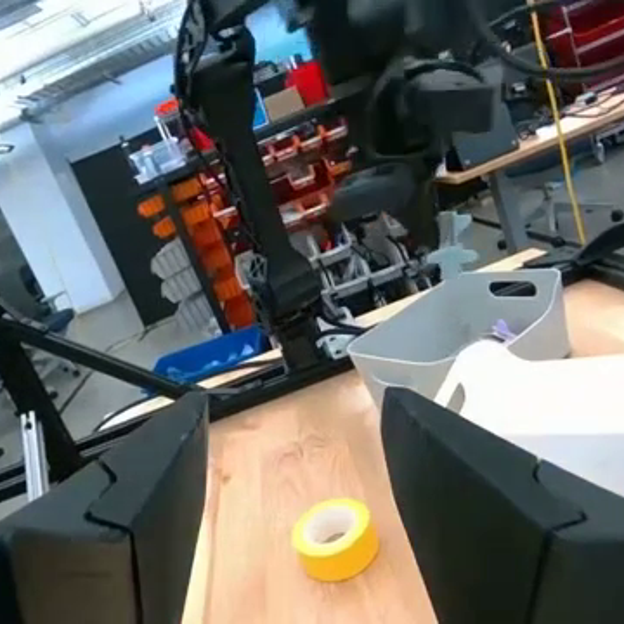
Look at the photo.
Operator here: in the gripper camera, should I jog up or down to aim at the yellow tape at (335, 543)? down
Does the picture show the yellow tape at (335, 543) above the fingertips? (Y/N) N
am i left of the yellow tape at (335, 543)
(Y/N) Y
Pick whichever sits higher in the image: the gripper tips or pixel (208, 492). the gripper tips
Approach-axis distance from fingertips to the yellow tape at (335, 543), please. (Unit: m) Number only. 0.224
